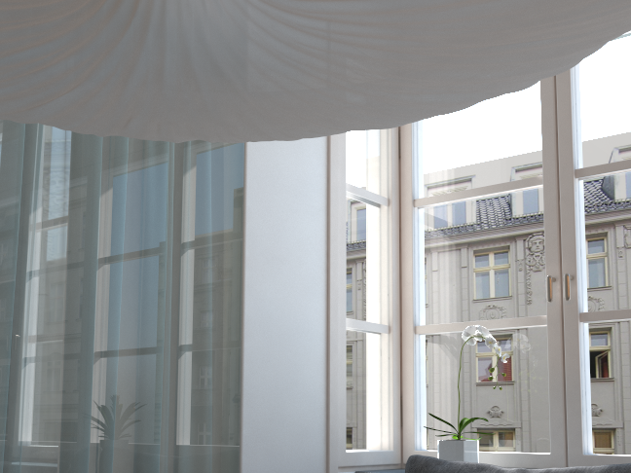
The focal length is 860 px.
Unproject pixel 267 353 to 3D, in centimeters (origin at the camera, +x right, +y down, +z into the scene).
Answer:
(-16, 39, 287)

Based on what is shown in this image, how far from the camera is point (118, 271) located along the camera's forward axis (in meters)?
2.42

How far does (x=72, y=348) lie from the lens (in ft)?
7.41

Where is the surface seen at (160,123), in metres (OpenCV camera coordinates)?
(-0.25, -0.18, 1.41)

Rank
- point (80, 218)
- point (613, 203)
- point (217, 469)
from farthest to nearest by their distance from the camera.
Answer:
point (613, 203) > point (217, 469) > point (80, 218)

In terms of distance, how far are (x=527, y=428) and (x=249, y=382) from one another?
6176 cm

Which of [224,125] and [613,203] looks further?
[613,203]

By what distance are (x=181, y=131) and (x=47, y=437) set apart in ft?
3.55

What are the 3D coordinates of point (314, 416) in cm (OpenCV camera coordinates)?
(-1, 64, 302)

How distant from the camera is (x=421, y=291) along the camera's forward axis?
1615 inches

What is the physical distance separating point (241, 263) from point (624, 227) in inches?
2384

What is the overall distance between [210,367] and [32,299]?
66 centimetres

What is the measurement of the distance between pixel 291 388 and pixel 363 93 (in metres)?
1.82

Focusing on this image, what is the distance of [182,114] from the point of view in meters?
1.35

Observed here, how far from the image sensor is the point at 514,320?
3.24 metres

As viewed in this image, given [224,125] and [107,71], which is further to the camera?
[224,125]

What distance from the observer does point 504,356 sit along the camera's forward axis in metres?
3.09

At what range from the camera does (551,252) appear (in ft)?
10.5

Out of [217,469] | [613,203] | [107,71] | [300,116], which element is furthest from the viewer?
[613,203]

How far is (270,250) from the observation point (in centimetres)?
295

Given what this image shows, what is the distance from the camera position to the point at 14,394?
2.10 meters

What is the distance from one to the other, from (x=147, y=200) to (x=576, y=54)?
1529mm

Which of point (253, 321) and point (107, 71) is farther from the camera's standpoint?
point (253, 321)
